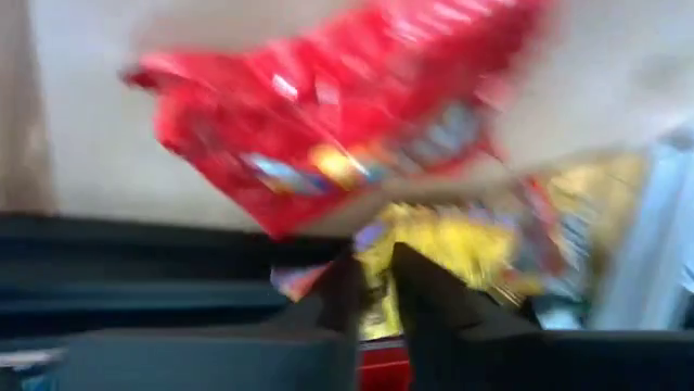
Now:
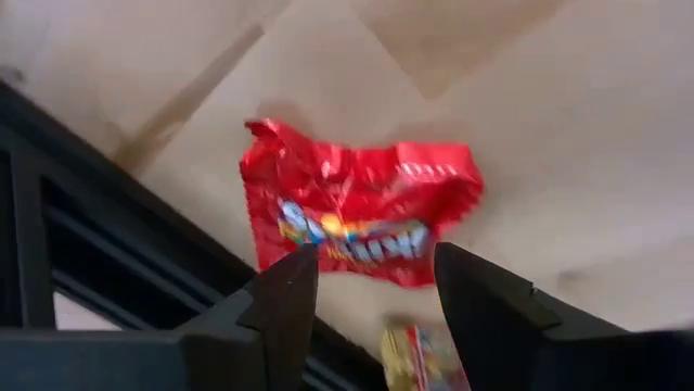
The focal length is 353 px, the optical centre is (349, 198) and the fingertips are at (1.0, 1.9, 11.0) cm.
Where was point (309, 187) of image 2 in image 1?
[271, 125]
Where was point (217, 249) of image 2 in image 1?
[211, 237]
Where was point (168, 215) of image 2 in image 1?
[132, 235]
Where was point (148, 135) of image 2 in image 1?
[17, 159]
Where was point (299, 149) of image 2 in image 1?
[227, 78]
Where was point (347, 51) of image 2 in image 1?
out of view
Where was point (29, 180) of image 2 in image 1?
out of view
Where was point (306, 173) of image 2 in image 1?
[256, 109]
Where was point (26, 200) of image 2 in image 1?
out of view
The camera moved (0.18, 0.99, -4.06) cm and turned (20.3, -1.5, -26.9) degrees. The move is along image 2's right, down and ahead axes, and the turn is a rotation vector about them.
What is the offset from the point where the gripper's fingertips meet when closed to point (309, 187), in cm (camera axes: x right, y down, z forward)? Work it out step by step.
Match in image 1: (271, 125)
Lens distortion: small
With the camera's turn undone = (271, 125) rotated by (-20.3, 1.5, 26.9) degrees = (294, 222)
Parallax in y = 222 − 187 = 35 px
Pixels from centre = 222 − 198 = 24 px
Depth = (focal length × move down − pixels from centre × move ahead) ÷ parallax = (353 × 0.99 − 24 × (-4.06)) ÷ 35 = (349.47 − (-97.44)) ÷ 35 = 446.91 ÷ 35 = 12.8 cm
Right of the camera = (x − centre x) × depth ÷ focal length = (309 − 349) × 12.8 ÷ 353 = -1.5 cm
Down from the camera = (y − centre y) × depth ÷ focal length = (187 − 198) × 12.8 ÷ 353 = -0.4 cm
From the fingertips = (right, down, depth) − fingertips = (-1.5, -0.4, 12.8) − (1.0, 1.9, 11.0) = (-2.5, -2.3, 1.8) cm
Between the fingers? no
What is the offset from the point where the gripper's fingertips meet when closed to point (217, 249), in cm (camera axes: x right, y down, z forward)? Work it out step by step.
Match in image 1: (211, 237)
Lens distortion: small
With the camera's turn undone = (211, 237) rotated by (-20.3, 1.5, 26.9) degrees = (179, 296)
Parallax in y = 296 − 249 = 47 px
Pixels from centre = 296 − 198 = 98 px
Depth = (focal length × move down − pixels from centre × move ahead) ÷ parallax = (353 × 0.99 − 98 × (-4.06)) ÷ 47 = (349.47 − (-397.88)) ÷ 47 = 747.35 ÷ 47 = 15.9 cm
Right of the camera = (x − centre x) × depth ÷ focal length = (217 − 349) × 15.9 ÷ 353 = -5.9 cm
Down from the camera = (y − centre y) × depth ÷ focal length = (249 − 198) × 15.9 ÷ 353 = 2.3 cm
From the fingertips = (right, down, depth) − fingertips = (-5.9, 2.3, 15.9) − (1.0, 1.9, 11.0) = (-6.9, 0.4, 4.9) cm
Between the fingers? no
